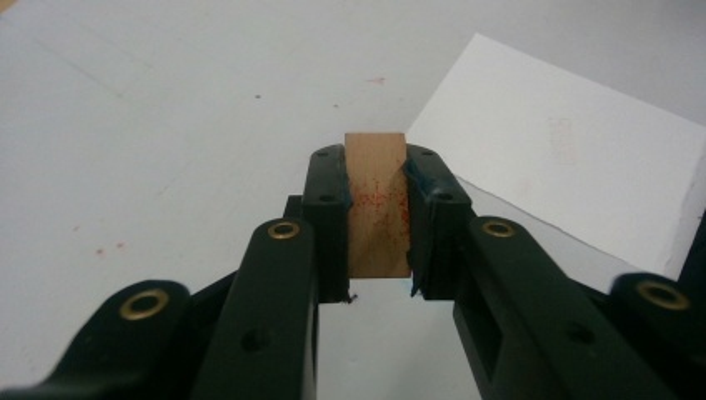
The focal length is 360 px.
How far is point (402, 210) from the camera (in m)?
0.100
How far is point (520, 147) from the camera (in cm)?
21.4
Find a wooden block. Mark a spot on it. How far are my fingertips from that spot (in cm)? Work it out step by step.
Where the fingertips would meet: pixel (369, 184), depth ≈ 10.8 cm
Wooden block: pixel (375, 150), depth ≈ 10.4 cm
Forward = object depth - fingertip depth = 10.4 - 10.8 = -0.4 cm
Right of the fingertips ≈ 0.2 cm
Down from the fingertips ≈ -1.0 cm
Distance = √(forward² + right² + down²) = √((-0.4)² + 0.2² + (-1.0)²) = 1.1 cm
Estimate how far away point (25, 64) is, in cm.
27.1
